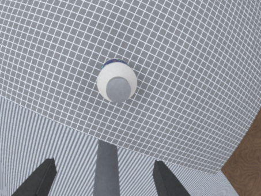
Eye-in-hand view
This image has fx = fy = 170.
**Question:** Is the gripper currently to the right of the bottle at <117, 83>, so that it must move left? (yes/no)
**Answer:** No.

**Question:** Tell me how much farther the gripper must advance to line up with the bottle at <117, 83>. Reply in plain English.
**Answer:** The bottle at <117, 83> lies ahead of the gripper tips, along the gripper axis, by 10 centimetres.

